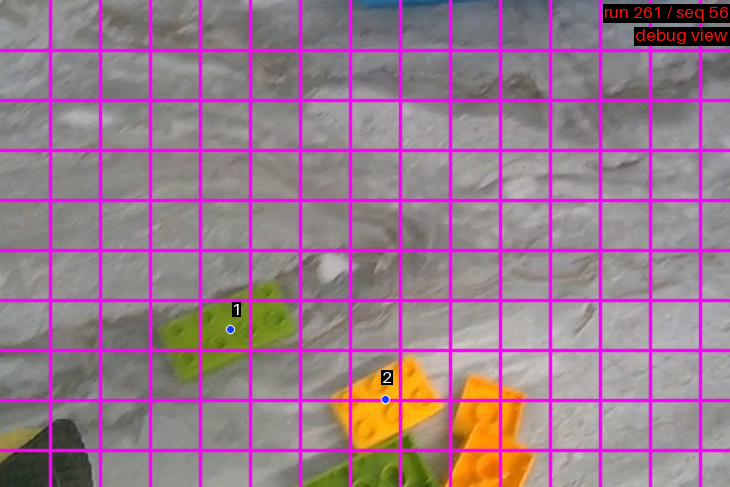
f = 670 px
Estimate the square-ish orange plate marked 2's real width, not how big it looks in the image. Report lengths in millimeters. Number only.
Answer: 31
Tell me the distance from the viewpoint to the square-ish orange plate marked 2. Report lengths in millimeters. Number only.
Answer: 327
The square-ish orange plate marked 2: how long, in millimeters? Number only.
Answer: 49
